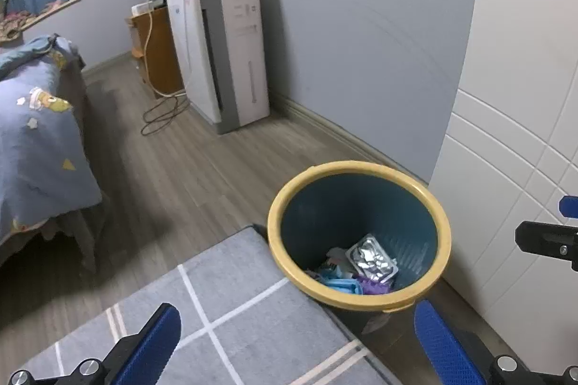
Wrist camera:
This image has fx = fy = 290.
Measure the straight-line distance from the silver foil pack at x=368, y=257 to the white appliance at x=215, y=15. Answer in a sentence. The vector from the silver foil pack at x=368, y=257 to the white appliance at x=215, y=15 has a length of 84.3 cm.
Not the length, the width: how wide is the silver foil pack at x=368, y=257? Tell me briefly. The silver foil pack at x=368, y=257 is roughly 6.6 cm across.
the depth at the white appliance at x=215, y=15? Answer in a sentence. Measured from the camera, the white appliance at x=215, y=15 is 72.6 cm away.
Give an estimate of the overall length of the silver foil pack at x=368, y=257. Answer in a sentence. Along its longest axis, the silver foil pack at x=368, y=257 measures 10.1 cm.
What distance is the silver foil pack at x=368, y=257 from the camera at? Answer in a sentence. The silver foil pack at x=368, y=257 appears at a camera distance of 55.7 cm.
